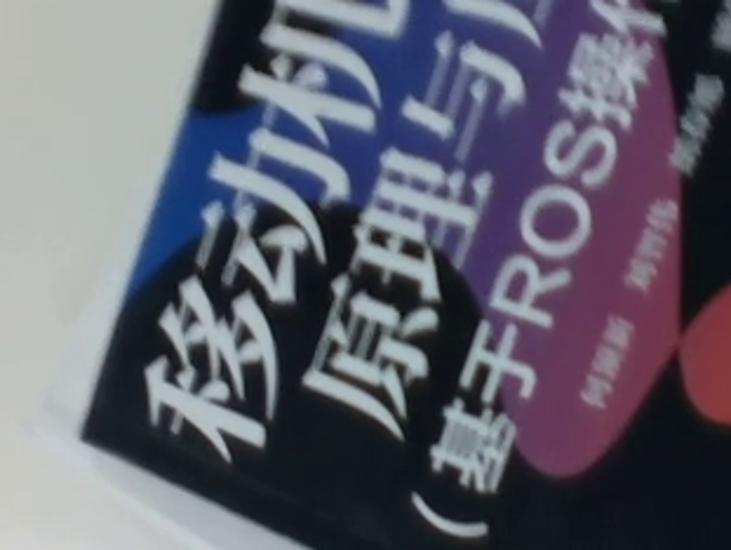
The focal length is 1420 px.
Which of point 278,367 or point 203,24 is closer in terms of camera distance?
point 278,367

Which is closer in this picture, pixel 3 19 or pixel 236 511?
pixel 236 511

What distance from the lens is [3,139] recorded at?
0.374m

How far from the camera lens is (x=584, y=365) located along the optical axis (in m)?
0.240

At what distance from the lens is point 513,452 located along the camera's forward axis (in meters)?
0.244

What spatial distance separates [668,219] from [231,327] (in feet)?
0.291

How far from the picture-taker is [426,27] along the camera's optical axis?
0.267 metres

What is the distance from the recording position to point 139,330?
0.289m

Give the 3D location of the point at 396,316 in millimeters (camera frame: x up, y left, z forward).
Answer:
(-7, -6, 260)

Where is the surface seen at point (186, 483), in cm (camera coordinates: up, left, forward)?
(-4.1, 3.5, 28.0)

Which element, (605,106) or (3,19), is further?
(3,19)

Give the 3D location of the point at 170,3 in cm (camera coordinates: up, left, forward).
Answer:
(6.5, 4.6, 35.1)

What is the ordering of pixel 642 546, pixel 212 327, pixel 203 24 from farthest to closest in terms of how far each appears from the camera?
pixel 203 24 → pixel 212 327 → pixel 642 546

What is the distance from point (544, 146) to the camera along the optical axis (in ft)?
0.823

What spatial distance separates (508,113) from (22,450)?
6.81 inches

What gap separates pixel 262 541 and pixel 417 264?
6.4 cm

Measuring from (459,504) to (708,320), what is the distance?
54 millimetres

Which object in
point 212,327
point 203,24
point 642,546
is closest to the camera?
point 642,546

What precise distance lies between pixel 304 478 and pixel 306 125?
0.067 m

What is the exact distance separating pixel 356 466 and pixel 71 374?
0.401ft

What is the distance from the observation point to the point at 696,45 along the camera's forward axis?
23.9 cm

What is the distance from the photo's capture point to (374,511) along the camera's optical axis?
0.256 meters

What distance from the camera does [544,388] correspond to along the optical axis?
243 millimetres
